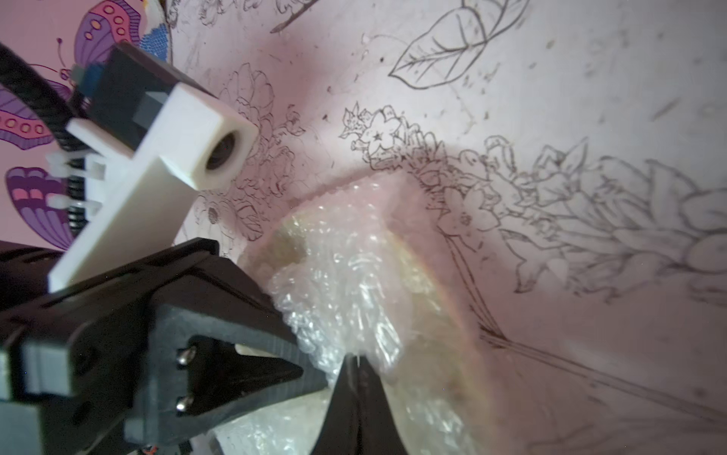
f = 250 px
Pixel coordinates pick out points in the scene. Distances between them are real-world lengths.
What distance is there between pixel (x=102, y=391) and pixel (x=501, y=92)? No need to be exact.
About 18 cm, straight-line.

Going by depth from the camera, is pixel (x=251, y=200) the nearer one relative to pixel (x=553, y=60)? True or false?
False

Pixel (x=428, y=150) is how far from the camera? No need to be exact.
Roughly 11 cm from the viewpoint.

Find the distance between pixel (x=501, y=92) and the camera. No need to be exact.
9 cm.

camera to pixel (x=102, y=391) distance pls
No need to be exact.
I'd estimate 9 cm.

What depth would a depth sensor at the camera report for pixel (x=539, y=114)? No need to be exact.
Roughly 8 cm.

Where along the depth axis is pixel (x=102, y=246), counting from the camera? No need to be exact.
Roughly 9 cm.

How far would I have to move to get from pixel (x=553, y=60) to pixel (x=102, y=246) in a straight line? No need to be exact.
It comes to 17 cm.

